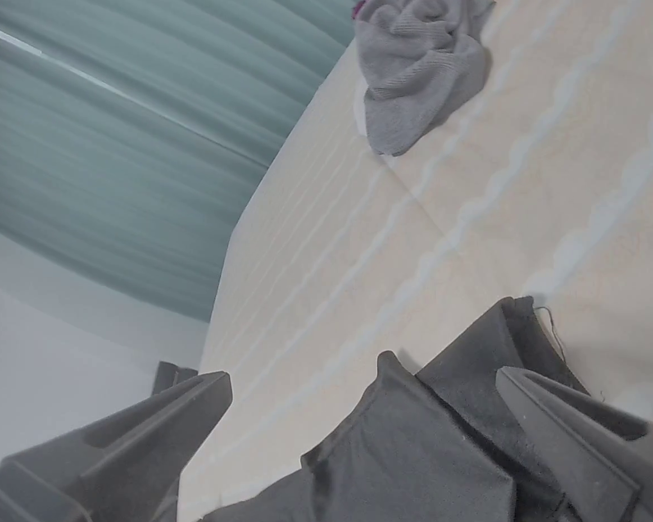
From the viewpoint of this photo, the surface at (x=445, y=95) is 23.0 centimetres away.
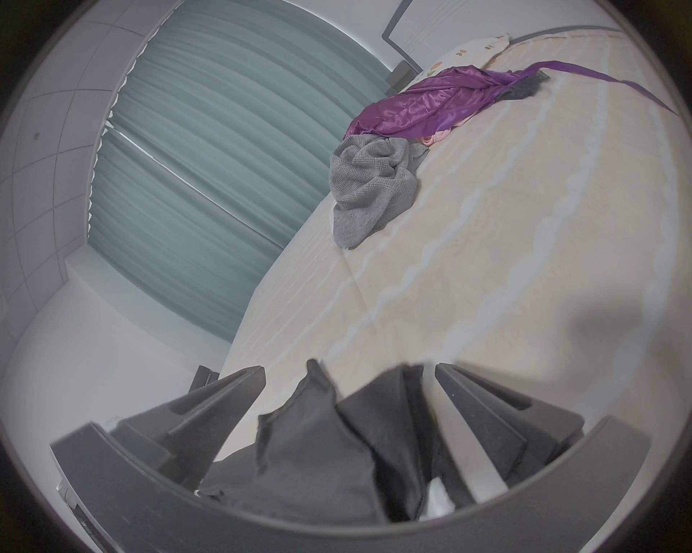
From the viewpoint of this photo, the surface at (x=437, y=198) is 19.2 centimetres away.
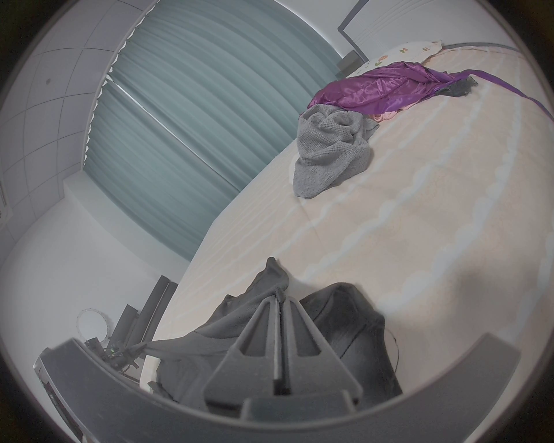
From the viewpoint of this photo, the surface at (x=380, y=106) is 24.3 centimetres away.
